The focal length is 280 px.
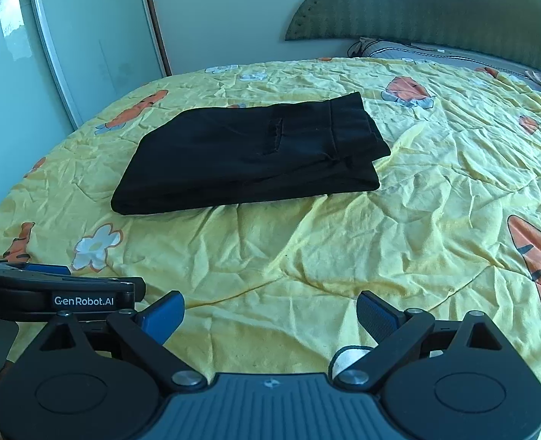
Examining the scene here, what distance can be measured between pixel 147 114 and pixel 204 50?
1.186 meters

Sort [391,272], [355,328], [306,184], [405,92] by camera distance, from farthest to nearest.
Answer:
[405,92] → [306,184] → [391,272] → [355,328]

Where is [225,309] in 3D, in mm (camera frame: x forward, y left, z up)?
(185, 31, -61)

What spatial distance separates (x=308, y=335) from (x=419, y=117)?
37.2 cm

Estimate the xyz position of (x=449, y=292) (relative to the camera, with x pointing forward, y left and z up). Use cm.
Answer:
(16.6, -12.5, -5.0)

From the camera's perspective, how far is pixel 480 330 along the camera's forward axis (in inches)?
2.70

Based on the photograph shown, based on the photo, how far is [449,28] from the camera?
1014 millimetres

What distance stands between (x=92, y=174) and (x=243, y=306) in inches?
13.65

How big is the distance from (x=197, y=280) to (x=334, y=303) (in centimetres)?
10.3

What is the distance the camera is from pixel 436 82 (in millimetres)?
515

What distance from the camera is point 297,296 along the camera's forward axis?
187 millimetres

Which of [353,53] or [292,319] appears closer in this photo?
[292,319]

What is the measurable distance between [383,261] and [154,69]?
1699mm

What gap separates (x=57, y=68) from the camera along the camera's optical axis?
748 mm

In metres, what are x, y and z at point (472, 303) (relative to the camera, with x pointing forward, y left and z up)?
(0.155, -0.139, -0.057)

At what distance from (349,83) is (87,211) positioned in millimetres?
514

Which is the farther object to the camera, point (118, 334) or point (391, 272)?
point (391, 272)

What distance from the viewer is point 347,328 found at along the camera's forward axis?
161mm

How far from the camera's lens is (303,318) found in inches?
6.80

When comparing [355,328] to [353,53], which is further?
[353,53]

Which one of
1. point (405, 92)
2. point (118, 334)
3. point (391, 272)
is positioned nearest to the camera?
point (118, 334)

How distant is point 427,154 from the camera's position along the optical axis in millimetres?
298

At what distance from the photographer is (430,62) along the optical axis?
0.641 metres
